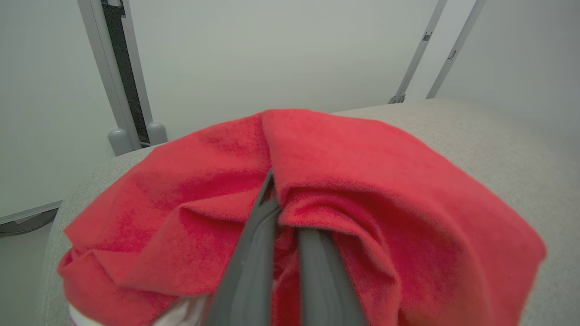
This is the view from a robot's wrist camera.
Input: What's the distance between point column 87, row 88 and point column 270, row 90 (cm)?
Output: 42.5 centimeters
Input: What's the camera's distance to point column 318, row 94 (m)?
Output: 0.788 meters
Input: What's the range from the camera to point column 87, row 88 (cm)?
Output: 41.9 centimeters
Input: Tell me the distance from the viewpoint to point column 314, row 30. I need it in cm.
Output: 61.7 centimeters
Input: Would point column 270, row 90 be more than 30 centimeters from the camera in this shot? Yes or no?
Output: yes
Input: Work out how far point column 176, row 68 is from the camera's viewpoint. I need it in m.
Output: 0.488 meters
